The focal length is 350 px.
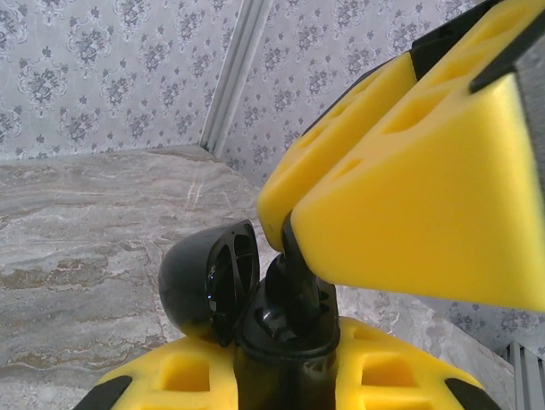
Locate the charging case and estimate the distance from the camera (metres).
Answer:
(286, 329), 0.068 metres

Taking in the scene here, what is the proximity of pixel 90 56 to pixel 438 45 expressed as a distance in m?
0.569

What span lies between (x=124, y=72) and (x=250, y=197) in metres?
0.302

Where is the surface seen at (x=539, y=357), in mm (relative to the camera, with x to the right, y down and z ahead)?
(451, 258, 573)

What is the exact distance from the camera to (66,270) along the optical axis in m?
0.370

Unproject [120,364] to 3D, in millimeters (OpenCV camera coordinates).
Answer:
(-133, 140, 306)

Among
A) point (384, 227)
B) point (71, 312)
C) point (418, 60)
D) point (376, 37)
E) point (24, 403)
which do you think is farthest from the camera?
point (376, 37)

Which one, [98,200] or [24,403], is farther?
[98,200]

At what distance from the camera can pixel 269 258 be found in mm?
520

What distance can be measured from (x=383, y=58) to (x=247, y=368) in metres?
0.657

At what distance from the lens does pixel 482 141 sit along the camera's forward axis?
0.045 meters

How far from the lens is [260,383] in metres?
0.062

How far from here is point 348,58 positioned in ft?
2.135

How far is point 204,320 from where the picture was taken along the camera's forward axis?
6.3cm

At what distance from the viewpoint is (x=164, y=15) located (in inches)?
23.32

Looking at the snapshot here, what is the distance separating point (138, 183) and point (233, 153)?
31.6 centimetres

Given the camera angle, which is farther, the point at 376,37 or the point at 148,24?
the point at 376,37

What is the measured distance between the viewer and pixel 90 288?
14.28 inches
